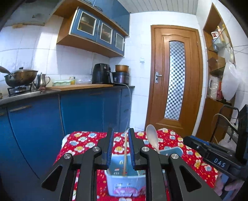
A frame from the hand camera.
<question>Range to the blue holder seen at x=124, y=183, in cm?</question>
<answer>13.9 cm</answer>
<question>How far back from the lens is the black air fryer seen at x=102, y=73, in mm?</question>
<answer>1141 mm</answer>
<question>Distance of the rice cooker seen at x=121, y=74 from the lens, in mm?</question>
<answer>1392 mm</answer>
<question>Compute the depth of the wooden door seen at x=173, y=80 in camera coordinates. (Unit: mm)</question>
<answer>1274 mm</answer>
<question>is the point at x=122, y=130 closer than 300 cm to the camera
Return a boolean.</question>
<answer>true</answer>
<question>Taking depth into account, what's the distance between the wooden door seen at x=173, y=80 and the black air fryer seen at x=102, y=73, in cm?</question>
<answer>105.0 cm</answer>
